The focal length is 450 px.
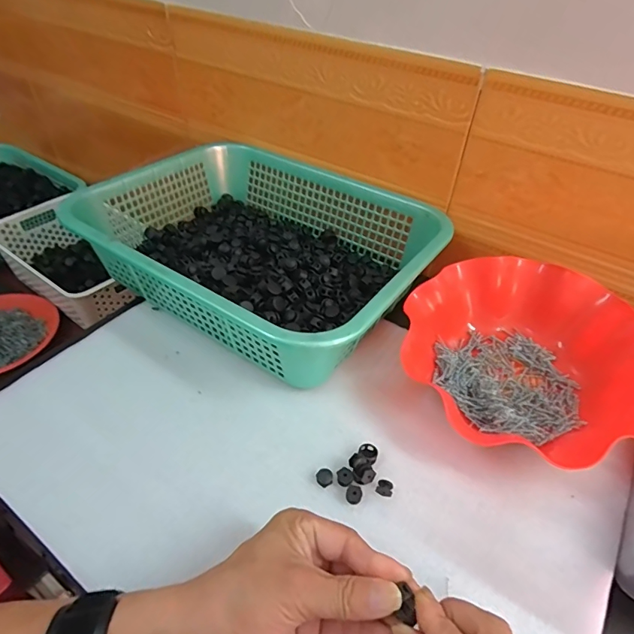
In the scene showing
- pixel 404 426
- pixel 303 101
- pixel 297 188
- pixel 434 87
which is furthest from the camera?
pixel 297 188

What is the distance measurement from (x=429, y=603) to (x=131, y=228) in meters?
0.533

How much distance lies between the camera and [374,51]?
0.497 meters

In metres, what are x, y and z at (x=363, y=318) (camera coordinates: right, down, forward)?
(0.040, 0.001, 0.380)

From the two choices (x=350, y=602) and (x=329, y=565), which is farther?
(x=329, y=565)

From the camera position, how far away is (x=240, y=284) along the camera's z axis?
0.495 m

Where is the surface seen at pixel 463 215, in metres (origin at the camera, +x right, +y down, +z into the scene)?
(0.179, -0.124, 0.543)

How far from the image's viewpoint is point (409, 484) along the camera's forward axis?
1.244 feet

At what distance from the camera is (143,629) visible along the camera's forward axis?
0.252 meters

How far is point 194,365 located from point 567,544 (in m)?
0.369

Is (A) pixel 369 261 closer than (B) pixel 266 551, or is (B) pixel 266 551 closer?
(B) pixel 266 551

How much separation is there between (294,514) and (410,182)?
0.423m

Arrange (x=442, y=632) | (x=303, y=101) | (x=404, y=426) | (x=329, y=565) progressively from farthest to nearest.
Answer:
1. (x=303, y=101)
2. (x=404, y=426)
3. (x=329, y=565)
4. (x=442, y=632)

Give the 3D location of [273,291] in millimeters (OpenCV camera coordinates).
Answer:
(-46, -28, 475)

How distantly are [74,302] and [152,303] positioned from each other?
27.5cm

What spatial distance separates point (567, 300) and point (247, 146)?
47.1 cm

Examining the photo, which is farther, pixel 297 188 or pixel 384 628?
pixel 297 188

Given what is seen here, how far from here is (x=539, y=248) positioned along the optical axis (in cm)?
51.5

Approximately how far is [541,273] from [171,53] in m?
0.598

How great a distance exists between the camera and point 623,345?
0.425 meters

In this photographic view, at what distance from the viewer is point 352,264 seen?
0.583 metres

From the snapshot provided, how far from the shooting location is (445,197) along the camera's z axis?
0.544 meters

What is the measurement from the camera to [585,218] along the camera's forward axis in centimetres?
46.9
